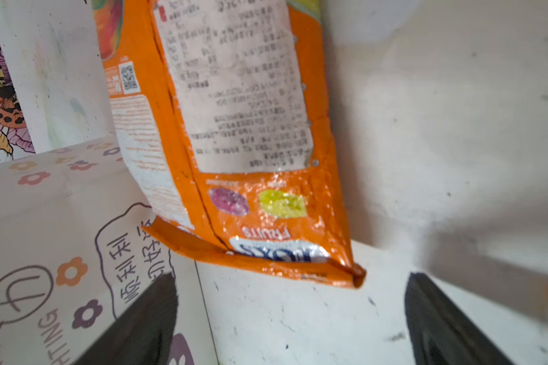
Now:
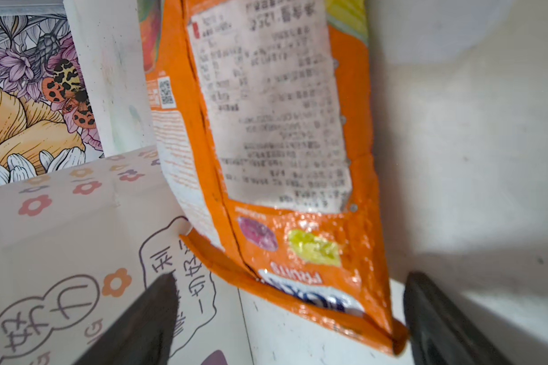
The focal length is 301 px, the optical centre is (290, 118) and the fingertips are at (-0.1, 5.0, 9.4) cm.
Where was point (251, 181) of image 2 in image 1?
[222, 151]
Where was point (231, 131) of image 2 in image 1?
[202, 107]
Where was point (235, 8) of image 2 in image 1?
out of view
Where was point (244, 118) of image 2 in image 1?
[215, 93]
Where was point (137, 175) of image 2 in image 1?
[89, 164]
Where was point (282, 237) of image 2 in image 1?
[253, 200]
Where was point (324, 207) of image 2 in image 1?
[290, 165]
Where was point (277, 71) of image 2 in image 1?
[244, 47]
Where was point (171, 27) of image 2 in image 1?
[134, 12]
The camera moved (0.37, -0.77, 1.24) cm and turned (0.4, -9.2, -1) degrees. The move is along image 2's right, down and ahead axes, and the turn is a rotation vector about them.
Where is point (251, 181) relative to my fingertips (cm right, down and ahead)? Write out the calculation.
Match in image 1: (222, 151)
Lens distortion: small, but non-square pixels can throw off triangulation
Depth by eye ≈ 9.9 cm
Right of the camera ≈ -1.3 cm
Down from the camera ≈ 1.9 cm
Offset = (right, down, depth) - fingertips = (-1.3, 1.9, 9.9) - (-0.1, 5.0, 9.4) = (-1.2, -3.1, 0.5) cm
Would closing now pinch that exact spot? no
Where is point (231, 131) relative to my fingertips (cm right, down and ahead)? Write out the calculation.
Match in image 1: (202, 107)
Lens distortion: small
Without the rotation = (202, 107) rotated by (-0.4, 9.2, 1) degrees = (253, 108)
Parallax in y = 108 - 131 = -23 px
Pixels from centre = 108 - 118 = -10 px
Depth = (focal length · move down - pixels from centre · move ahead) / parallax = (301 · (-0.77) - (-10) · 1.24) / (-23) = (-231.77 - (-12.4)) / (-23) = -219.37 / (-23) = 9.5 cm
Right of the camera = (x - centre x) · depth / focal length = (231 - 290) · 9.5 / 301 = -1.9 cm
Down from the camera = (y - centre y) · depth / focal length = (131 - 118) · 9.5 / 301 = 0.4 cm
Offset = (right, down, depth) - fingertips = (-1.9, 0.4, 9.5) - (-0.1, 5.0, 9.4) = (-1.8, -4.6, 0.1) cm
Would closing now pinch that exact spot? no
